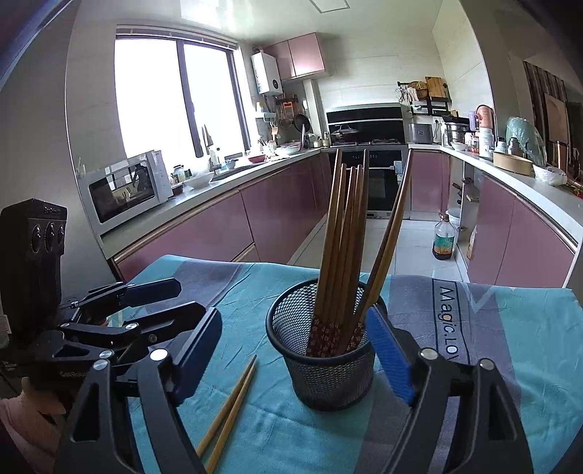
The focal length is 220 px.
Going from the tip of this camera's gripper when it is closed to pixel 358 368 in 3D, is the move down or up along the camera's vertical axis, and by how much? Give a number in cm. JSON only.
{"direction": "down", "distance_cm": 4.7}

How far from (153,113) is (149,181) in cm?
88.6

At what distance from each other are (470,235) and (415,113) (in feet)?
5.230

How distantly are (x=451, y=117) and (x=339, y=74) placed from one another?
150.5cm

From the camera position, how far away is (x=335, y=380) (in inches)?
5.50

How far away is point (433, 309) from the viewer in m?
0.242

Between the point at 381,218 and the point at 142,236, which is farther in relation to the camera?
the point at 381,218

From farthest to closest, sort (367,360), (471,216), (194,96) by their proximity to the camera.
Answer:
(194,96) → (471,216) → (367,360)

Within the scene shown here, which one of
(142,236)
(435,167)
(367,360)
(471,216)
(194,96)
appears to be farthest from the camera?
(435,167)

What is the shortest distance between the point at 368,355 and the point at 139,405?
27.2cm

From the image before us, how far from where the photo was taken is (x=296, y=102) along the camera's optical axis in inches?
93.23

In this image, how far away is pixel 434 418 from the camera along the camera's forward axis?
0.041 meters

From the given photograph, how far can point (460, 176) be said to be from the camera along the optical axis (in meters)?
1.250

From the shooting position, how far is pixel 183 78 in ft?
4.184

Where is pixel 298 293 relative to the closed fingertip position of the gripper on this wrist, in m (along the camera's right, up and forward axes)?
(0.004, 0.001, 0.065)

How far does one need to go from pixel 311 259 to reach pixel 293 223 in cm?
32.6

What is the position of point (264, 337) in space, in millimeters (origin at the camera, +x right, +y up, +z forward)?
(-37, -108, 269)

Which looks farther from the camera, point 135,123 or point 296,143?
point 296,143

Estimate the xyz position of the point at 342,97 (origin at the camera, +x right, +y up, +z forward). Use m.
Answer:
(0.597, 1.864, 2.188)

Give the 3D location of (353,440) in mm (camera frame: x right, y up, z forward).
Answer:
(52, -162, 137)

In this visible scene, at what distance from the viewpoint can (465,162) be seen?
107.1 centimetres

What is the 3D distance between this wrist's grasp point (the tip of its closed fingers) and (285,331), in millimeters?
60

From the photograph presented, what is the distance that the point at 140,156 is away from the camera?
70.6 centimetres

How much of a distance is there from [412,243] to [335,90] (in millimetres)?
2010

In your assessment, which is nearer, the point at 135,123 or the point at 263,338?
the point at 263,338

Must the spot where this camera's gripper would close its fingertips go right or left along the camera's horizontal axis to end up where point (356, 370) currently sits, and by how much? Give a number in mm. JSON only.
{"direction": "right", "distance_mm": 44}

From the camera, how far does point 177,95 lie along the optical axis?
1295 mm
